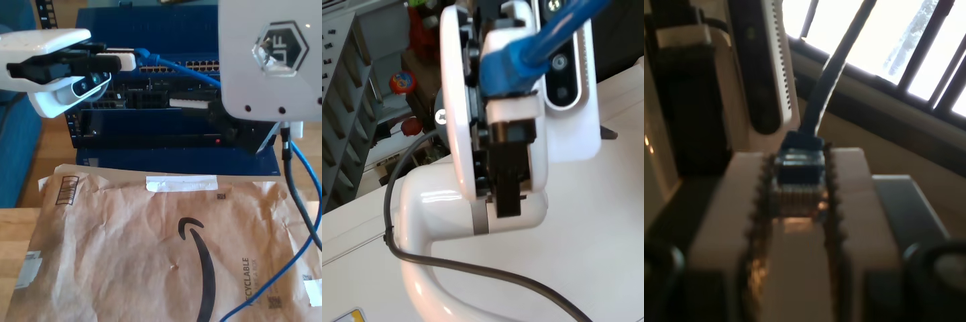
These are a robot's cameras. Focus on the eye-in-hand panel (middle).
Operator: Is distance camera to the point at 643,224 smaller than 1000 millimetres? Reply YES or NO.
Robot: NO
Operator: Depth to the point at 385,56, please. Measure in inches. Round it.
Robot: ~161 inches
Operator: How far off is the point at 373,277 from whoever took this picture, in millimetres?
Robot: ~1556 millimetres
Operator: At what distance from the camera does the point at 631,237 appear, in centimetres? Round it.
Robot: ~165 centimetres
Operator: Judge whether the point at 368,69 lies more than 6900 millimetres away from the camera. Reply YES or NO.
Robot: NO
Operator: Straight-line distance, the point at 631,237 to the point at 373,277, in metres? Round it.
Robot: ~1.02 metres
